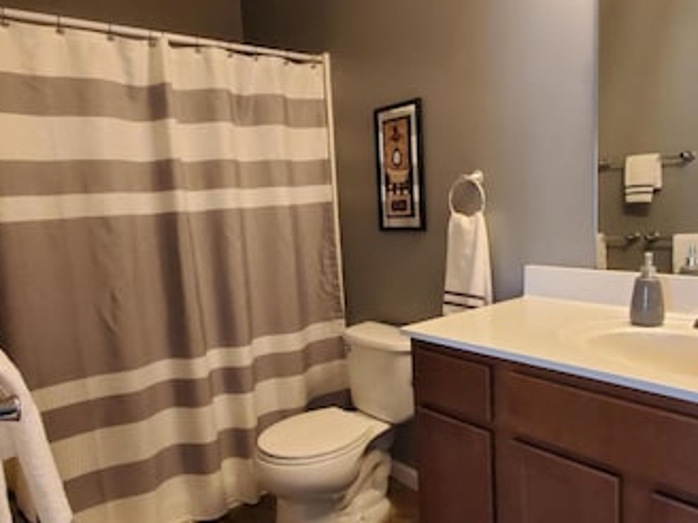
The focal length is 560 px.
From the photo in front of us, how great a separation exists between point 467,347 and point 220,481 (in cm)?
137

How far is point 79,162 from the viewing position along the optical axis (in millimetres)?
1933

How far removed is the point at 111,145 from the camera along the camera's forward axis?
1.98 metres

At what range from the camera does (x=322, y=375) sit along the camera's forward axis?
8.17ft

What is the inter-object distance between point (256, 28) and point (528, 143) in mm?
1756

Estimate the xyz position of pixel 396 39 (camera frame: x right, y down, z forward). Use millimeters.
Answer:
(186, -828, 2083)

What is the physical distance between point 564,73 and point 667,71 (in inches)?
10.7

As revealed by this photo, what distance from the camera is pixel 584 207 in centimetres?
159

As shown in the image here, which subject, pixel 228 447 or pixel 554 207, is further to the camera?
pixel 228 447

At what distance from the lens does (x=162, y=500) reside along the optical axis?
2.13 meters

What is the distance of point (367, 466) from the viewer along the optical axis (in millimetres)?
2051

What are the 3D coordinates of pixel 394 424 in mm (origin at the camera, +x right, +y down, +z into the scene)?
(173, 592, 2016)

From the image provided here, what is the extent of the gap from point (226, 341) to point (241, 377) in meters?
0.15

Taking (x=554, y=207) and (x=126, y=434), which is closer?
(x=554, y=207)

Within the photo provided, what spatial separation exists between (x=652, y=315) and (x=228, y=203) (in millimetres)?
1529

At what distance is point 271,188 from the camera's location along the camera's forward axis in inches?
90.8

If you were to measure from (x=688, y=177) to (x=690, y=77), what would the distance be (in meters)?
0.25

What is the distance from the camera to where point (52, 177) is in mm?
1891

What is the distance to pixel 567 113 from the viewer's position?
1.59 meters

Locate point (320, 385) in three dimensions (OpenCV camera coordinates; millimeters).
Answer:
(-118, 553, 2492)

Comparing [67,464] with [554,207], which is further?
[67,464]
